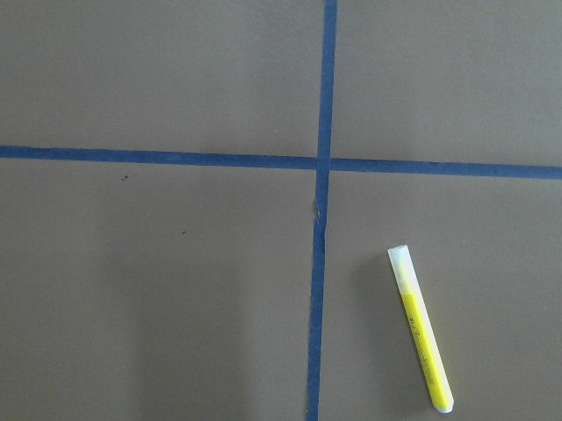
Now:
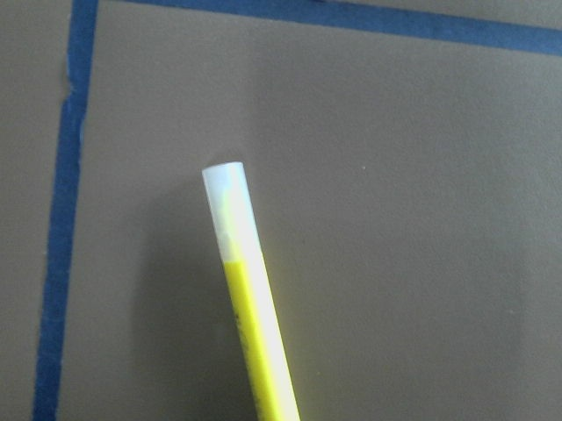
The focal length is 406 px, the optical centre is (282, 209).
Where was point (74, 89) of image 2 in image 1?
[320, 214]
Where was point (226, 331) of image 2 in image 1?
[401, 328]
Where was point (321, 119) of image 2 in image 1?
[441, 220]
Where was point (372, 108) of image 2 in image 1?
[466, 212]
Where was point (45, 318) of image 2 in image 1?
[312, 327]
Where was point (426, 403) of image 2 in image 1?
[505, 359]
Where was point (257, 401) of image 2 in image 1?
[423, 361]
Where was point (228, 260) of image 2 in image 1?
[404, 293]
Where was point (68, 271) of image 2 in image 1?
[322, 303]
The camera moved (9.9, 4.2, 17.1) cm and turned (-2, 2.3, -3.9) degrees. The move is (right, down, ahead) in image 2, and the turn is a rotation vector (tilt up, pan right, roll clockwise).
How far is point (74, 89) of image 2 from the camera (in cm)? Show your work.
Match in image 1: (320, 214)
Lens distortion: small
Without the rotation = (320, 214) rotated by (2, -2.3, 3.9) degrees = (304, 202)
Disparity in x = 304 - 74 = 230 px
Pixels from centre = 304 - 282 = 22 px
Depth = (focal length · move right - pixels from centre · move ahead) / disparity = (406 · 9.9 - 22 · 17.1) / 230 = (4019.4 - 376.2) / 230 = 3643.2 / 230 = 15.8 cm
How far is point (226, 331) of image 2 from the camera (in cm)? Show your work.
Match in image 1: (401, 328)
Lens distortion: small
Without the rotation = (401, 328) rotated by (2, -2.3, 3.9) degrees = (375, 319)
Disparity in x = 375 - 226 = 149 px
Pixels from centre = 375 - 282 = 93 px
Depth = (focal length · move right - pixels from centre · move ahead) / disparity = (406 · 9.9 - 93 · 17.1) / 149 = (4019.4 - 1590.3) / 149 = 2429.1 / 149 = 16.3 cm
